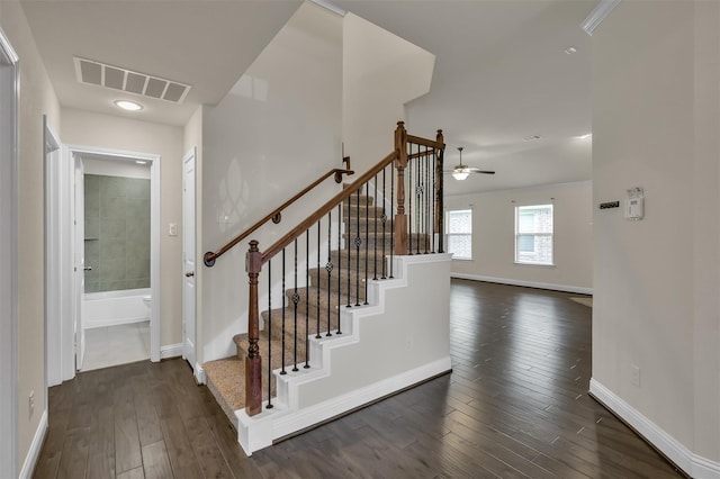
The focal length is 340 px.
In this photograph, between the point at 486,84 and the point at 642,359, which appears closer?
the point at 642,359

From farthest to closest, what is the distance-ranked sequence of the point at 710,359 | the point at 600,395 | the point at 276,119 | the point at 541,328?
the point at 541,328 → the point at 276,119 → the point at 600,395 → the point at 710,359

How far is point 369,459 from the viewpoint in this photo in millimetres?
2023

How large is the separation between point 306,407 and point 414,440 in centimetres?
75

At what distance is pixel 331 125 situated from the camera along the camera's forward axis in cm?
379

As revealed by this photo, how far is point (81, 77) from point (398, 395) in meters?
3.45

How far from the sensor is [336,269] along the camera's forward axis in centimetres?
347

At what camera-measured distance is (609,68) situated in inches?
98.7

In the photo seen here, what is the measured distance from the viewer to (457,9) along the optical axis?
7.92 feet

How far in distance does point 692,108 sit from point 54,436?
437cm

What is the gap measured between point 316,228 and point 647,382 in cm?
293

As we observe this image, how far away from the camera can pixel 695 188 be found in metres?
1.84

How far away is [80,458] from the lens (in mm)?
2066

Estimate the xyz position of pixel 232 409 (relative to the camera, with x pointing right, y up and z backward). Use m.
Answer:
(-0.89, -1.19, -2.38)

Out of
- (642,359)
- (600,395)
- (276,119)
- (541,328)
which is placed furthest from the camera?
(541,328)

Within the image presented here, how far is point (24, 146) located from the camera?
1857 millimetres

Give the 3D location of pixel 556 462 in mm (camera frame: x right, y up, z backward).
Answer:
(1140, -1297, -1982)

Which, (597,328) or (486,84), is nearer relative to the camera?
(597,328)

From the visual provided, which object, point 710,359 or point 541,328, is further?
point 541,328

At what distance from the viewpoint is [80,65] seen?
7.73ft

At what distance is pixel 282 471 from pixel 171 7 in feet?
8.47

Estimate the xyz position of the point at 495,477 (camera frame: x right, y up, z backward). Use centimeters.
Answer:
(74, -130, -187)

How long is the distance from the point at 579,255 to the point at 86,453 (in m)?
8.62
